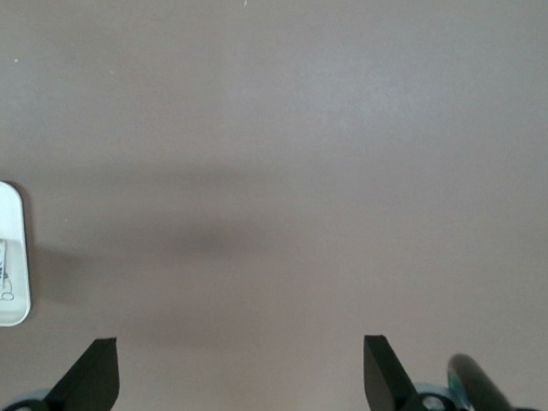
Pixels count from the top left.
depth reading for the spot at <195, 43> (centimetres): 55
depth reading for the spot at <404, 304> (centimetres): 62
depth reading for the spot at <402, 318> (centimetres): 62
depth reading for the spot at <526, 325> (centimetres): 62
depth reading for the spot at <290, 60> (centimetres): 55
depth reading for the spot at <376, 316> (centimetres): 62
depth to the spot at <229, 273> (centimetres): 61
